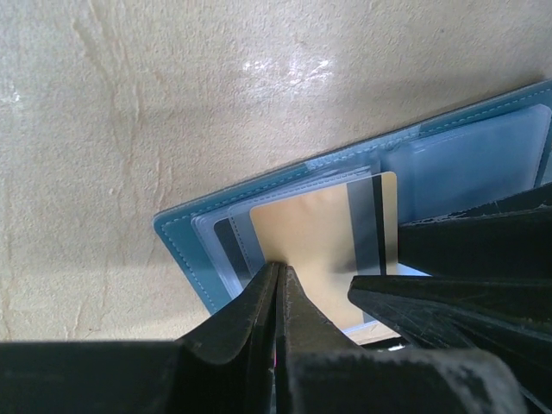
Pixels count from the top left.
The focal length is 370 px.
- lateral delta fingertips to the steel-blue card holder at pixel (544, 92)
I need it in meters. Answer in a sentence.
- For the fingers to line up with the steel-blue card holder at pixel (544, 92), the hand should shift 0.102 meters to the right.
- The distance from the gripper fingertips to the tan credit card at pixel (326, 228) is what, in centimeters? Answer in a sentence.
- The distance separating the tan credit card at pixel (326, 228) from the fingertips is 2.6 centimeters.
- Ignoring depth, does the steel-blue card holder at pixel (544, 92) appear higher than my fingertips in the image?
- Yes.
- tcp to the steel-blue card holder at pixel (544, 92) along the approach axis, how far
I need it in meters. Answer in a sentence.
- Measured along the approach axis, the fingertips are short of the steel-blue card holder at pixel (544, 92) by 0.045 meters.
